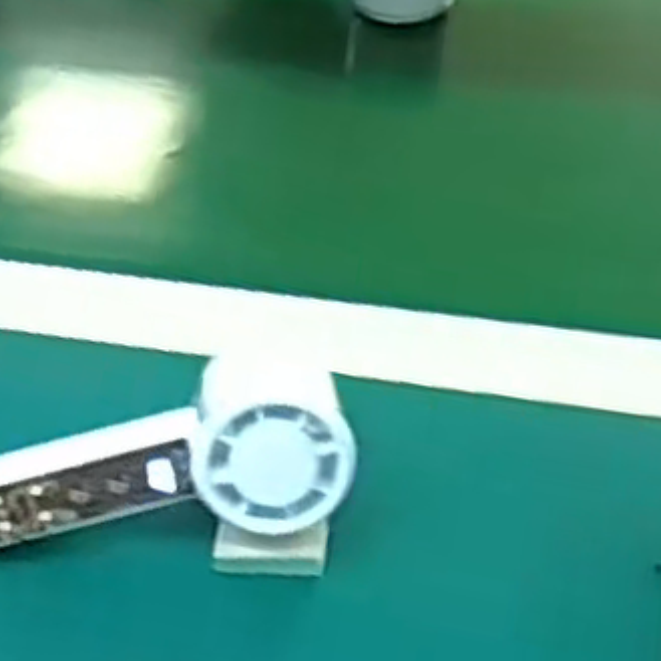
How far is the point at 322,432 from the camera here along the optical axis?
47.0 cm

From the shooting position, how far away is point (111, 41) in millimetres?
1213

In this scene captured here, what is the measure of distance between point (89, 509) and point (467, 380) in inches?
6.10

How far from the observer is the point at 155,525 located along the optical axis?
51.4cm

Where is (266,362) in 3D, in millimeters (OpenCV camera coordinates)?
(-26, 13, 516)

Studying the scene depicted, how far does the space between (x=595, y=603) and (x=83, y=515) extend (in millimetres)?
194

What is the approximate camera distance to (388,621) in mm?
513

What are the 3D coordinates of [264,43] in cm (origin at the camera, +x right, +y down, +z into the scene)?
(-7.1, -31.2, 137.4)

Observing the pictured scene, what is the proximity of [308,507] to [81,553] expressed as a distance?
0.099 meters

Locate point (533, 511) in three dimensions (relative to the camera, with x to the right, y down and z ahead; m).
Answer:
(0.076, 0.068, 0.513)

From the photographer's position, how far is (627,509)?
0.506 metres

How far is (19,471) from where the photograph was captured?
1.583ft

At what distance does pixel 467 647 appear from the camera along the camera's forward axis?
0.509 metres

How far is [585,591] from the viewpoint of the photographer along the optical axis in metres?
0.506

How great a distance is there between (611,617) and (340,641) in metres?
0.101

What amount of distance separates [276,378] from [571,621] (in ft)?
0.463

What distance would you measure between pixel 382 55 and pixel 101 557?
0.381 meters

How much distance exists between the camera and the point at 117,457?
481mm
